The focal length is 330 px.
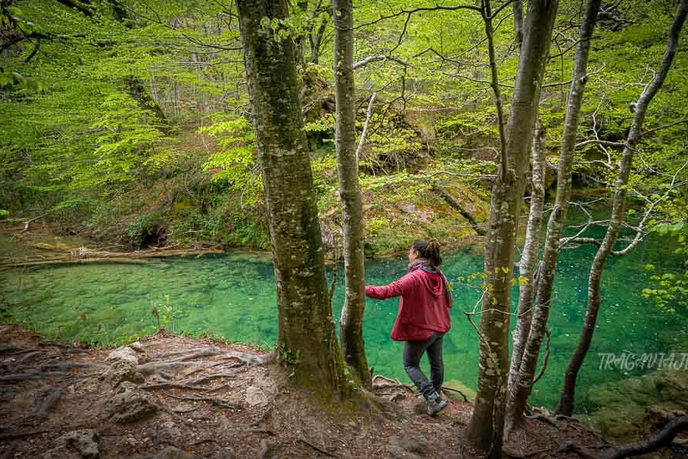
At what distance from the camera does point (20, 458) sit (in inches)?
101

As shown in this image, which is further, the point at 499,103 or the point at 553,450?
the point at 553,450

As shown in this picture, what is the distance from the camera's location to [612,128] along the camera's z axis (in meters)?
7.74

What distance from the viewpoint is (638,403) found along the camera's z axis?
530 cm

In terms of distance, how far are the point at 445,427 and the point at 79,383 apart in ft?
13.1

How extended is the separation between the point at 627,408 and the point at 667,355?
7.86ft

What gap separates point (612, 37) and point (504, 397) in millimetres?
6937

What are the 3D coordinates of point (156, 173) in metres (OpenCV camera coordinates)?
(-8.90, -2.71, 16.35)

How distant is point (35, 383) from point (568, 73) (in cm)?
1276

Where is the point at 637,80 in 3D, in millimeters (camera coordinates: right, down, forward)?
(5574, -2829, 5797)

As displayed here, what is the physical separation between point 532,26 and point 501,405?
3.14 metres

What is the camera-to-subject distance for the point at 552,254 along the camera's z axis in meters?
3.88

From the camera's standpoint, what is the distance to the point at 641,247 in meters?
11.5

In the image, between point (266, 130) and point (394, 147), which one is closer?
point (266, 130)

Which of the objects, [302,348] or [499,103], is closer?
[499,103]

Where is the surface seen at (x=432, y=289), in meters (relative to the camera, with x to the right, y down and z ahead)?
(1.06, 0.70, 3.86)

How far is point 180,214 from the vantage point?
14.7 meters

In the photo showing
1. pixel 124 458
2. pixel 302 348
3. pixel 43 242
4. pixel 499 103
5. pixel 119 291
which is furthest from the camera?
pixel 43 242

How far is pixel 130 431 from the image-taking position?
2.92 metres

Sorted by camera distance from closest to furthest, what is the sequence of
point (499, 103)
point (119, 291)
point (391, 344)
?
point (499, 103) → point (391, 344) → point (119, 291)

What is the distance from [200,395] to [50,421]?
115 centimetres

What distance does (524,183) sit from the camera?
248cm

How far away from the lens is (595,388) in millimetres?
5808
